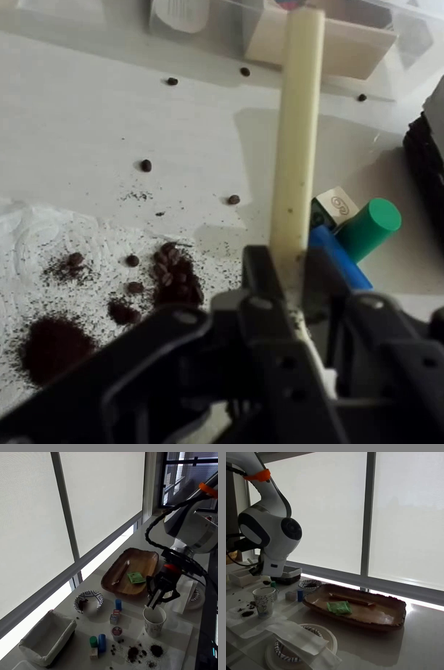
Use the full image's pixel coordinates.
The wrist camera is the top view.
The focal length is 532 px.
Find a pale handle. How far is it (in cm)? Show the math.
Position in the image: (297, 135)
Endpoints: (276, 150), (315, 153)
Apparent size = √((315 - 276)² + (153 - 150)²) = 39 px
Physical size ≈ 1.2 cm
Depth = focal length × physical size / apparent size = 532 × 1.2 / 39 = 16.4 cm
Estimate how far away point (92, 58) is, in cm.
46.0
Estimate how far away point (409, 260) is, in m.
0.457
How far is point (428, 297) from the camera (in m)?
0.441
